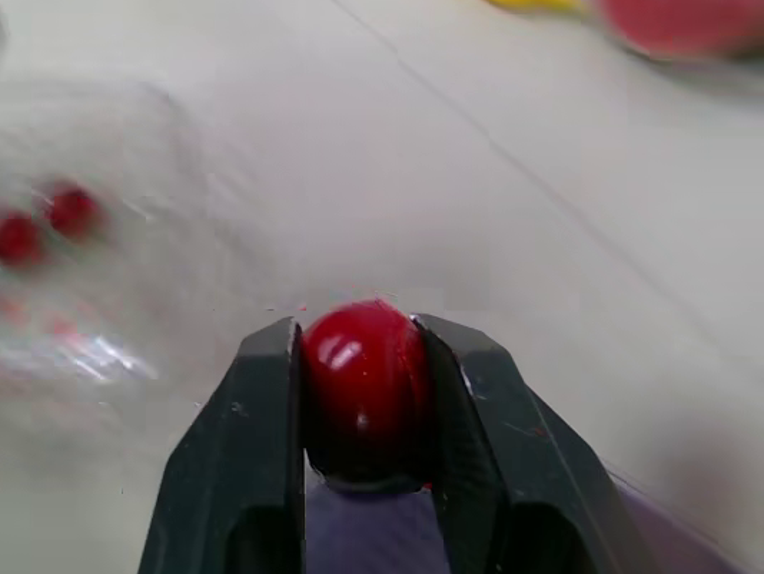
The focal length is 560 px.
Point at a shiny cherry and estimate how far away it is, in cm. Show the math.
Pixel: (362, 387)
Endpoints: (363, 303), (371, 492)
Apparent span = √((371 − 363)² + (492 − 303)²) = 189 px
True span ≈ 2.9 cm
Depth = focal length × true span ÷ apparent span = 560 × 2.9 ÷ 189 = 8.6 cm
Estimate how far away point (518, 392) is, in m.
0.069
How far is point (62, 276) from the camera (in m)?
0.308
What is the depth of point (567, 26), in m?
0.415
